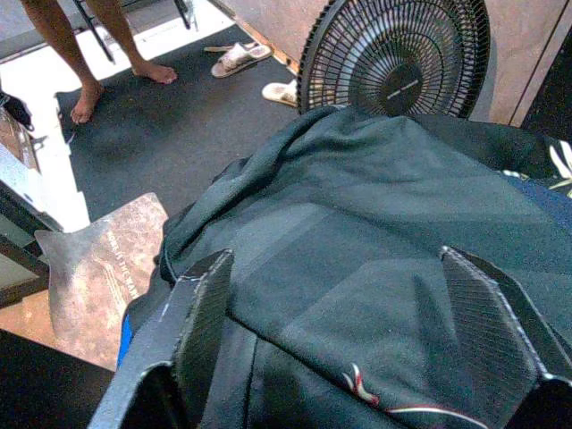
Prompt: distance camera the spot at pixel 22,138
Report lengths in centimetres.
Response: Approximately 114.9cm.

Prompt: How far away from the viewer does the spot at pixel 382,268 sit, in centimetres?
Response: The depth is 16.0cm.

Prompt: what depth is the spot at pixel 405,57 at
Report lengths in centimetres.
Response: It's about 56.7cm away.

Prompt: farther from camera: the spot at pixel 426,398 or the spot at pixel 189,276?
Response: The spot at pixel 426,398 is the farther one.

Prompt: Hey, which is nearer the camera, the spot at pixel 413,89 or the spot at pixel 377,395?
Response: The spot at pixel 377,395, by the look of it.

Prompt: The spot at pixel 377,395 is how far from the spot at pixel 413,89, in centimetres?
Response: 58.4cm

